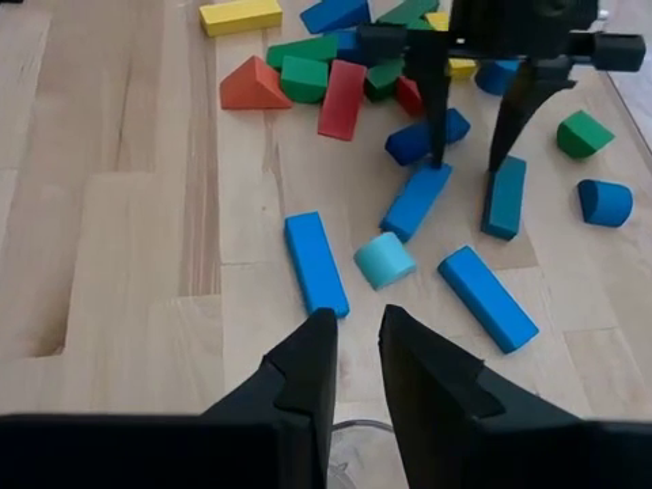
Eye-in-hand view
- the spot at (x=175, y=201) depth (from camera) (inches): 12.5
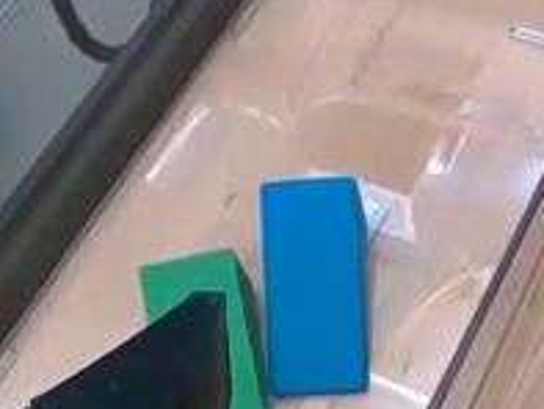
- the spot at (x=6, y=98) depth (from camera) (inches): 11.3
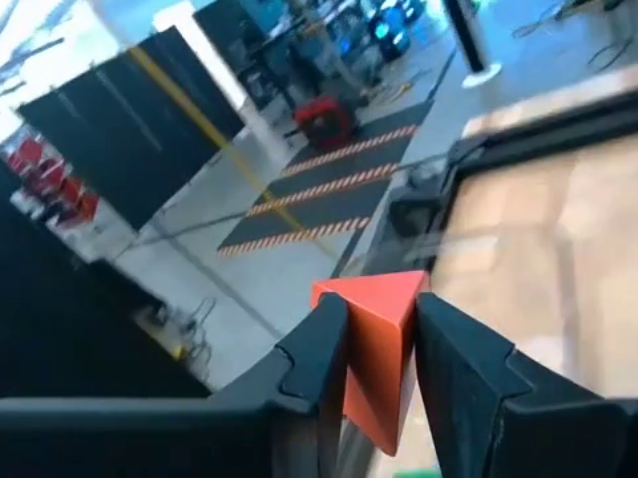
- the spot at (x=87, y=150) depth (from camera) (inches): 158.6
